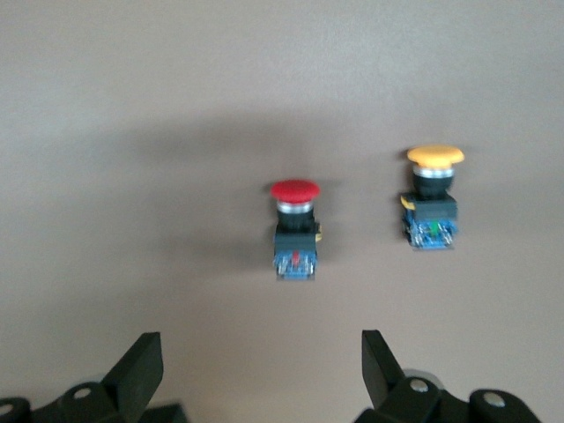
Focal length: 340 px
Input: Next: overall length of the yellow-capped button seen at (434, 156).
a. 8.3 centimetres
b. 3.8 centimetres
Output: b
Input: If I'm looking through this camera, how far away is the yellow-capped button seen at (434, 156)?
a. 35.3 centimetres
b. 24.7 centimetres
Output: b
